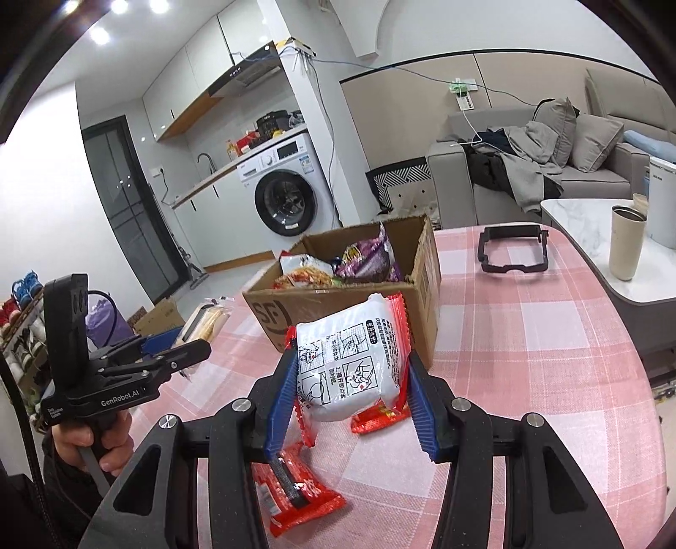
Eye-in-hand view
**Question:** closer to camera: point (503, 148) or the noodle packet at (349, 363)? Answer in a sentence.
**Answer:** Checking point (503, 148) against the noodle packet at (349, 363), the one with less depth is the noodle packet at (349, 363).

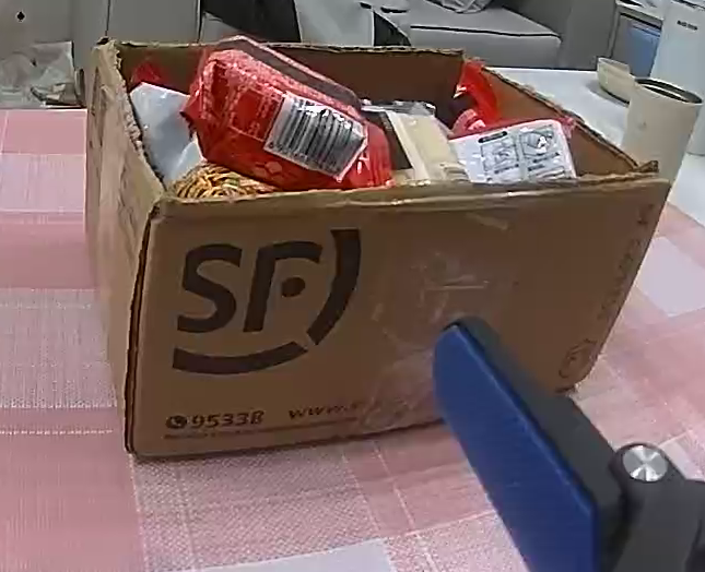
**Question:** closer to camera: the red packet at (281, 120) or the sofa at (477, 32)? Answer in a sentence.
**Answer:** Checking the red packet at (281, 120) against the sofa at (477, 32), the one with less depth is the red packet.

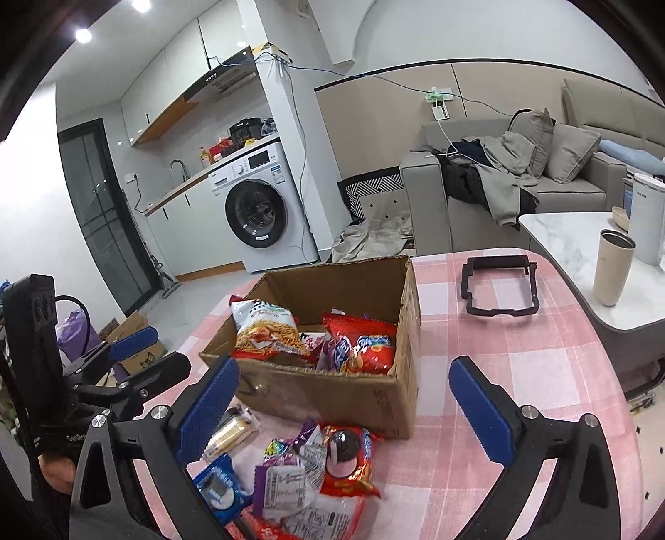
**Question:** closer to camera: the red Oreo pack at (349, 461) or point (232, 96)? Answer in a sentence.
**Answer:** Checking the red Oreo pack at (349, 461) against point (232, 96), the one with less depth is the red Oreo pack at (349, 461).

